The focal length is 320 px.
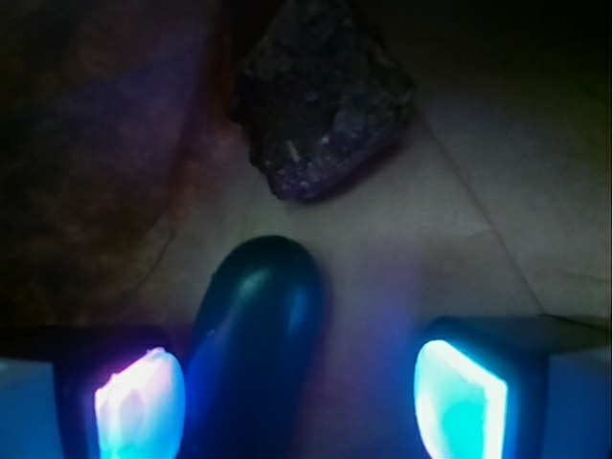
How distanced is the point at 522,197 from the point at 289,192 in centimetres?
4.7

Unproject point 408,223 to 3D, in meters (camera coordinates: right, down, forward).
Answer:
(0.026, -0.002, 0.069)

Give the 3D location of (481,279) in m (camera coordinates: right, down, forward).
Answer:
(0.039, 0.010, 0.064)

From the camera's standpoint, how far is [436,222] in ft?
0.220

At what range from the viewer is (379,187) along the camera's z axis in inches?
2.80

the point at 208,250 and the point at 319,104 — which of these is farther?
the point at 208,250

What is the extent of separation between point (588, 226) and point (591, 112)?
2.3 centimetres

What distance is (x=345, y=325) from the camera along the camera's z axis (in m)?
0.073

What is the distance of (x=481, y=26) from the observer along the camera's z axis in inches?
2.53

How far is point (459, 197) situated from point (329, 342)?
0.143 ft

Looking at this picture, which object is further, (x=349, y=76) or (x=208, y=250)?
(x=208, y=250)

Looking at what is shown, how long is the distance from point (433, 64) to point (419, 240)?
0.129ft

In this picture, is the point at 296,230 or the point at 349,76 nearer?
the point at 349,76

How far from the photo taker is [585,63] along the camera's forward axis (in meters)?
0.057

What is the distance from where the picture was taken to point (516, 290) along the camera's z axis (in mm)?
62

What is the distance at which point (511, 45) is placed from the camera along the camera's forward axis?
0.204ft

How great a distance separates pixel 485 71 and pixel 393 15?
25mm

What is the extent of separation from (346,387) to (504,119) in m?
0.068

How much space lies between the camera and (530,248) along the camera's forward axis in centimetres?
6.1

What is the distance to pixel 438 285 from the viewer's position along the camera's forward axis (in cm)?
6.7

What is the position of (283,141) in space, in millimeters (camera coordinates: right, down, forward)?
(-2, -18, 60)
